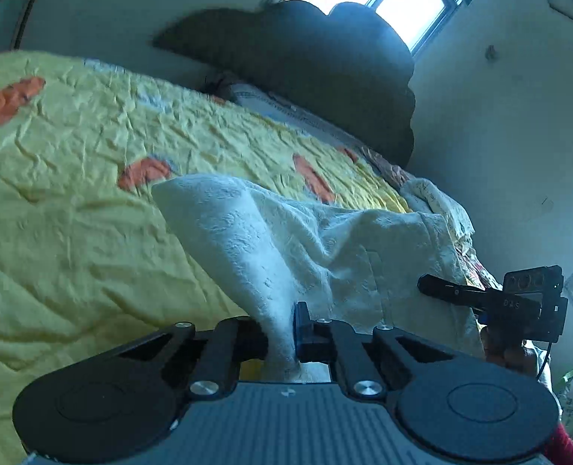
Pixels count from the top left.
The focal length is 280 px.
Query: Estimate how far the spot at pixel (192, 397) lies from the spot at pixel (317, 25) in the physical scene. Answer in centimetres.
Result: The real-world distance between the spot at pixel (317, 25) and the spot at pixel (192, 397) is approximately 160.7 centimetres.
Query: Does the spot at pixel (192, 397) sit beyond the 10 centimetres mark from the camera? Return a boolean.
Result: false
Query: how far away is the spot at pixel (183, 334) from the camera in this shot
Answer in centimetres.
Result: From where the picture was taken, the spot at pixel (183, 334) is about 8.3 centimetres away.
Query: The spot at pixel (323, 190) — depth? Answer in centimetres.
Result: From the lens, the spot at pixel (323, 190) is about 54.8 centimetres away.
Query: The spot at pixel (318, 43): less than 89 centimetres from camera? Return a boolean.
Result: false
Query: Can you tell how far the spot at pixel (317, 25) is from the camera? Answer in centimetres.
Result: Along the camera's viewing axis, the spot at pixel (317, 25) is 117.6 centimetres out.
